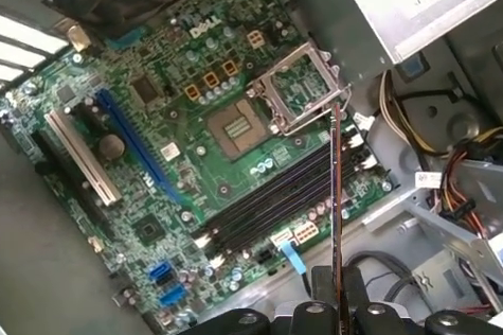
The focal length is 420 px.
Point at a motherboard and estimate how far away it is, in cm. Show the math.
Location: (177, 135)
Endpoints: (77, 222), (326, 63)
Size in the image = sqrt((326 - 77)^2 + (222 - 63)^2) = 295 px
True size ≈ 24.5 cm
Depth = focal length * true size / size in the image = 420 * 24.5 / 295 = 34.9 cm
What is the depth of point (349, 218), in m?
0.367
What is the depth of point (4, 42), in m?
0.279
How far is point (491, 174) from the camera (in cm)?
28.5
